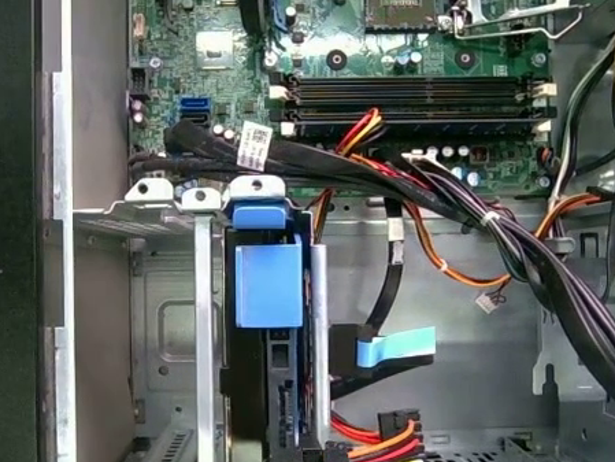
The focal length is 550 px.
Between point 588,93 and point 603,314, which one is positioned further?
point 588,93

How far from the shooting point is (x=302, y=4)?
320 millimetres

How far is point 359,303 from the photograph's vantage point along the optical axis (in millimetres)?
328

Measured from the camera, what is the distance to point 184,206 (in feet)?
0.56

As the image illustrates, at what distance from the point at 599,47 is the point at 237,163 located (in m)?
0.24

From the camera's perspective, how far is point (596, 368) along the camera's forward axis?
0.21m

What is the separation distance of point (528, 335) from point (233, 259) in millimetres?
231

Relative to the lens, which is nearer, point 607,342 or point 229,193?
point 229,193

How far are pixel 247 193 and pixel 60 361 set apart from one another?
0.246ft

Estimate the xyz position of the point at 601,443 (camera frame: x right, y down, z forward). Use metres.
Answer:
(0.151, 0.109, 0.279)

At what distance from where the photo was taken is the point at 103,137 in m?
0.26

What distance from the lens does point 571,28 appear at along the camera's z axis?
31.9cm

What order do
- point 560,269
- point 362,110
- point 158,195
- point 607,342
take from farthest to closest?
point 362,110, point 560,269, point 607,342, point 158,195

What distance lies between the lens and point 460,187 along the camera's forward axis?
10.31 inches

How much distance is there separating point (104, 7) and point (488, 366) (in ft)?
0.96

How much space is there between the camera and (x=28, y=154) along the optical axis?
152 millimetres

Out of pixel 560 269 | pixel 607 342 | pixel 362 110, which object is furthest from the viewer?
pixel 362 110

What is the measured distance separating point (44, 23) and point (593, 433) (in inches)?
12.23

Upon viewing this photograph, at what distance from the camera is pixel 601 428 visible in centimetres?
28.0

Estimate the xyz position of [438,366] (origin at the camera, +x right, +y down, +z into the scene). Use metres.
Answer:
(0.079, 0.082, 0.329)

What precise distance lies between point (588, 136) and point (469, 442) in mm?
196

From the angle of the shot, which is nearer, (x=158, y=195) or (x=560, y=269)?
(x=158, y=195)

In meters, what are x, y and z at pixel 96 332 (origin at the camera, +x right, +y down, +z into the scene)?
(-0.098, 0.047, 0.245)
